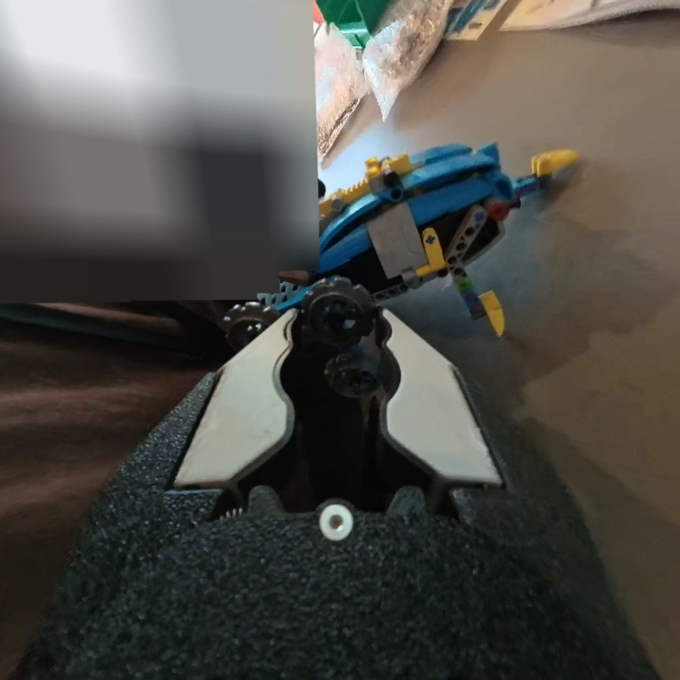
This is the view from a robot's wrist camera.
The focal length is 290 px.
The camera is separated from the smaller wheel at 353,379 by 0.183 m.
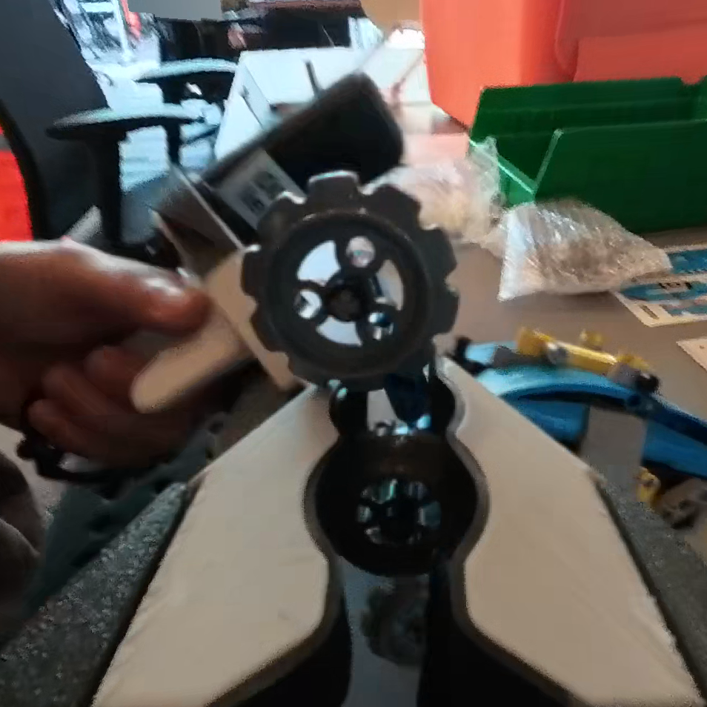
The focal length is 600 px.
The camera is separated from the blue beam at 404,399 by 0.126 m.
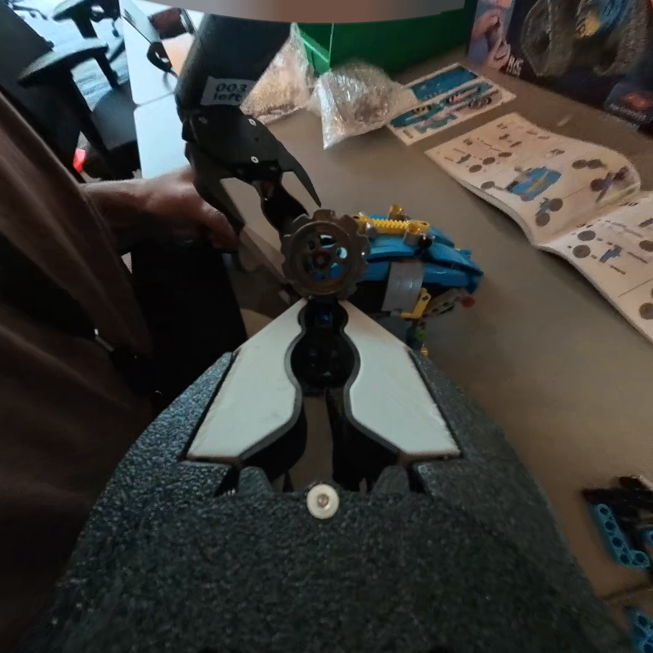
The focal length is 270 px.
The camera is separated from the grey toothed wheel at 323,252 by 0.117 m.
